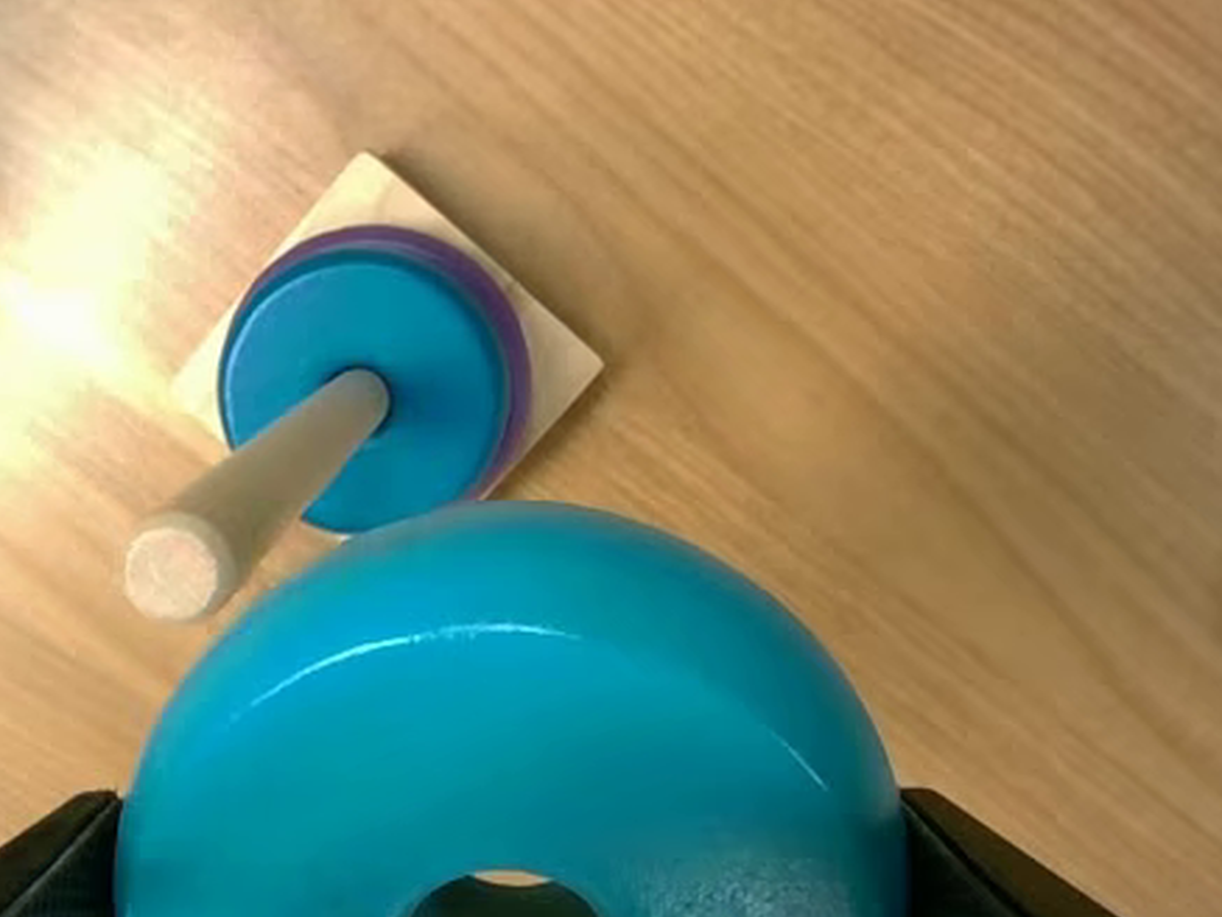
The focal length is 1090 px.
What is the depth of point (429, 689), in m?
0.075
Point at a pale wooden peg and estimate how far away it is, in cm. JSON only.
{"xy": [194, 552], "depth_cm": 12.2}
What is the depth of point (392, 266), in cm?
24.1
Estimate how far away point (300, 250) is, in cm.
26.5
